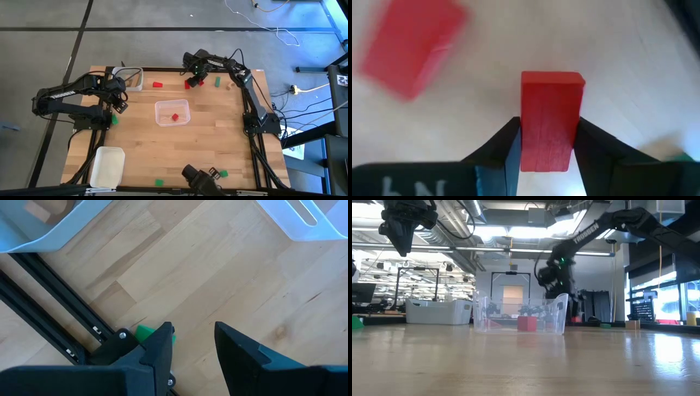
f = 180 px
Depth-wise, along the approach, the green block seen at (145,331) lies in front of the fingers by 149mm.
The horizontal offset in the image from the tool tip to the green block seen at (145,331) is 59mm to the left.
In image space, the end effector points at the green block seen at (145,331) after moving down.
